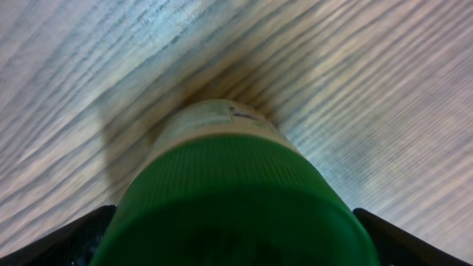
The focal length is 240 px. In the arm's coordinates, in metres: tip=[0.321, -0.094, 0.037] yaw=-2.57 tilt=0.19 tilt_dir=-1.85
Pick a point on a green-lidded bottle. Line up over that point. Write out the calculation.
Green-lidded bottle: at (230, 203)
Going straight down, the gripper lands at: (223, 170)
Gap right in the image ~ -0.005 m, after correcting for the viewing angle (in raw pixels, the point is right of the landing spot)
Gap up in the image ~ 0.029 m, after correcting for the viewing angle (in raw pixels, the point is below the landing spot)
Image right, in the arm's axes = (cos(yaw), sin(yaw)) = (cos(-2.57), sin(-2.57)) = (-0.841, -0.541)
Image up, in the arm's axes = (-sin(yaw), cos(yaw)) = (0.541, -0.841)
Move = gap right * image right + gap up * image up = -0.005 * (-0.841, -0.541) + 0.029 * (0.541, -0.841) = (0.020, -0.022) m
Target = tip + move = (0.321, -0.094) + (0.020, -0.022) = (0.341, -0.116) m
Length of the move = sqrt(0.020**2 + (-0.022)**2) = 0.030 m
Lined up before moving (within 0.02 m)? 0.030 >= 0.02, so no
